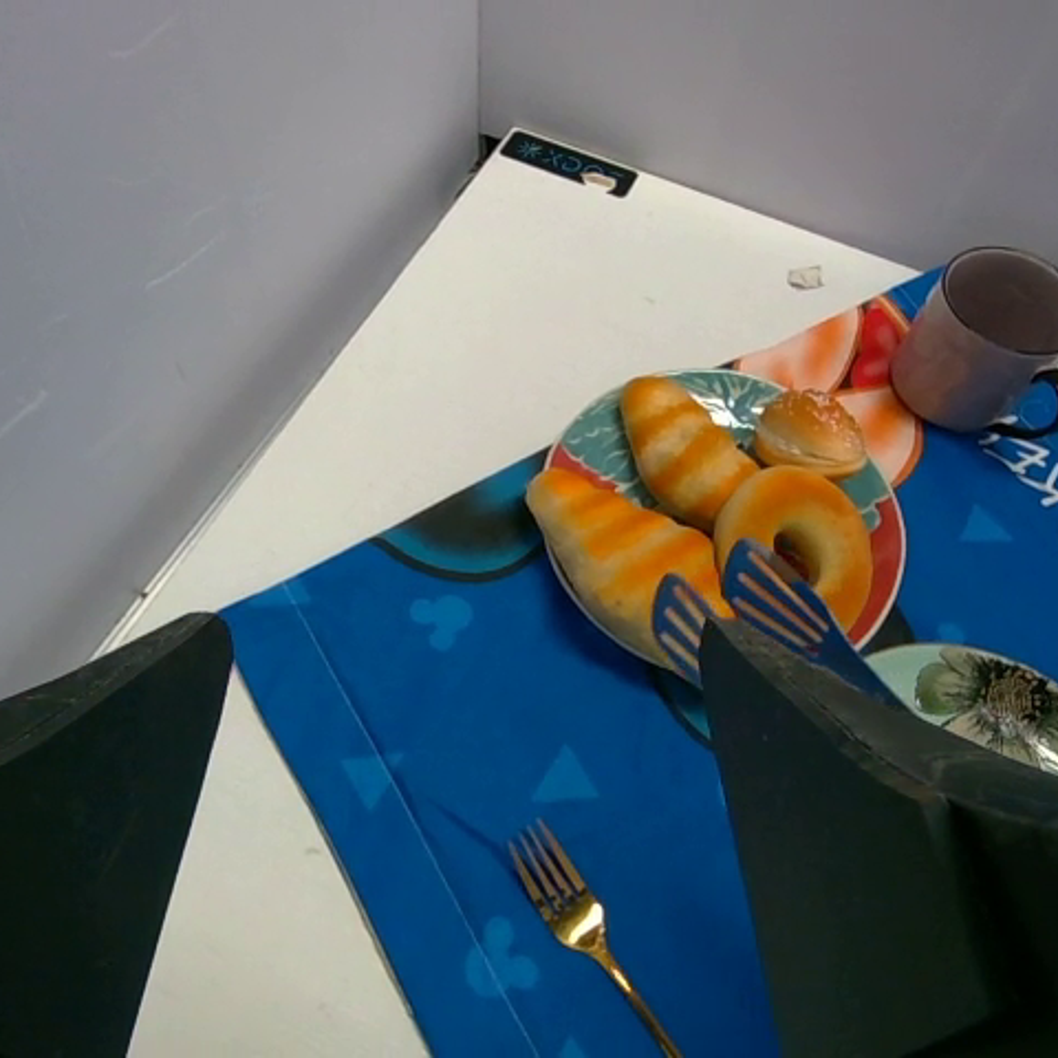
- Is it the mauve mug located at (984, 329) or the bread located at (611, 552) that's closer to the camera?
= bread
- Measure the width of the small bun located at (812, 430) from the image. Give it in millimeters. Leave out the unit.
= 61
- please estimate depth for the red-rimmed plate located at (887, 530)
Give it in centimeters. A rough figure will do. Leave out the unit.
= 51
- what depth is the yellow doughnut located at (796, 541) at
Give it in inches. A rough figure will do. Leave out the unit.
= 18
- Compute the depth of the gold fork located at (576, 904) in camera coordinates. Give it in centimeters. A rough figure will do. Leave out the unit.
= 43
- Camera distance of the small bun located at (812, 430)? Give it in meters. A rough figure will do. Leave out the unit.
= 0.49
